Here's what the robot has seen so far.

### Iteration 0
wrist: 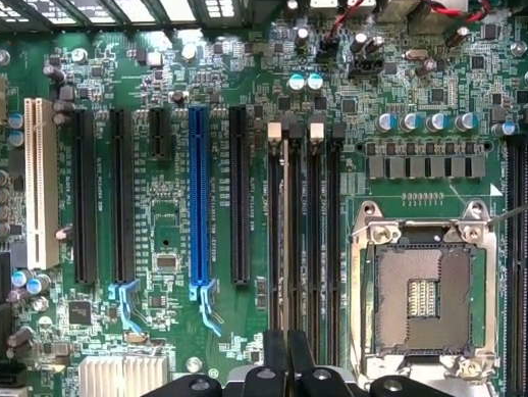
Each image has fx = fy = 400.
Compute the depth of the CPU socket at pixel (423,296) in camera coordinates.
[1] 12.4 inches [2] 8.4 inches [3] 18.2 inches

2

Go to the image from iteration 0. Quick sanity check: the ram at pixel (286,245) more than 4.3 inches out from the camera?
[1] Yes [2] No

1


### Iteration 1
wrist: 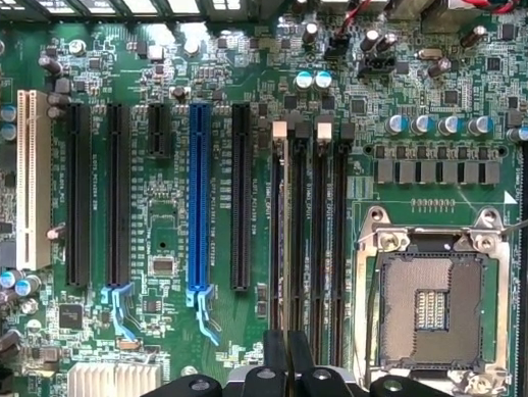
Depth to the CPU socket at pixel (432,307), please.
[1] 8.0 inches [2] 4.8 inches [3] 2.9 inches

1

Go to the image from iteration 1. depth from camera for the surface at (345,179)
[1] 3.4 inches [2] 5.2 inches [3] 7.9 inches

3

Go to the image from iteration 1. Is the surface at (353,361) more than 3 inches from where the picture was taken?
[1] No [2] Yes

2

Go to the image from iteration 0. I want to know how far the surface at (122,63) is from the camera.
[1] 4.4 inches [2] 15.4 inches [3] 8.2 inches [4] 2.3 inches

3

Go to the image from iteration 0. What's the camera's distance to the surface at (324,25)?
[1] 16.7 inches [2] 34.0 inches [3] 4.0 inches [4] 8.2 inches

4

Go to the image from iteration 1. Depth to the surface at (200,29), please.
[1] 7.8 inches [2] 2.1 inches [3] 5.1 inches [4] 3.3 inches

1

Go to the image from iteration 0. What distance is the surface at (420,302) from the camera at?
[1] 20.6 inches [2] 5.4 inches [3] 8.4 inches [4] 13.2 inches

3

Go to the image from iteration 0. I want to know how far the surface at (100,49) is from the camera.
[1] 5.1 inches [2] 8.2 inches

2

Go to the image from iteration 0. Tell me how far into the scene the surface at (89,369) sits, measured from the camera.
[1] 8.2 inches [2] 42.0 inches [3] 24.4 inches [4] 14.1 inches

1

